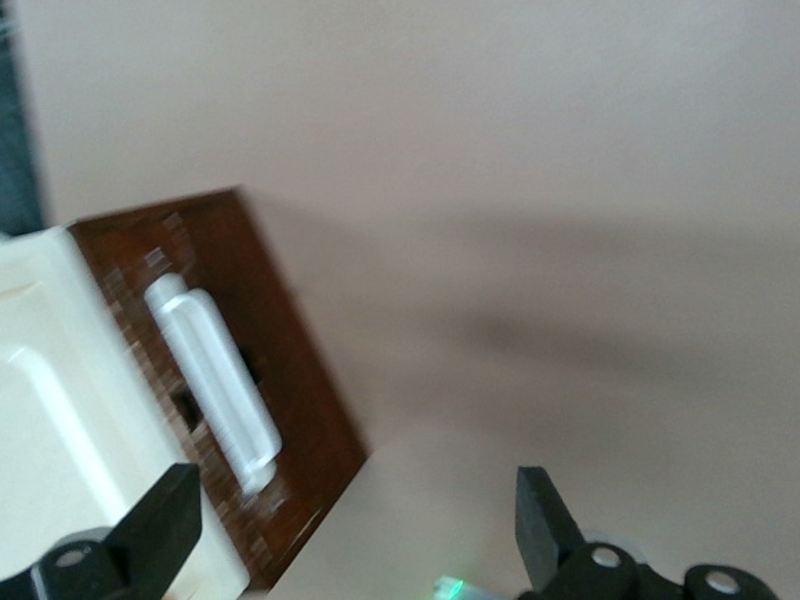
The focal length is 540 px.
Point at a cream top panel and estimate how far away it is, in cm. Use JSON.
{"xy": [18, 434], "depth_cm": 35.4}
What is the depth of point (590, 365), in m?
0.512
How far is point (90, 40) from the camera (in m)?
0.608
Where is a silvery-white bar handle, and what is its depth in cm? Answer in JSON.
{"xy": [213, 386], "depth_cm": 47.0}
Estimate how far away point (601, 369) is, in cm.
50.9
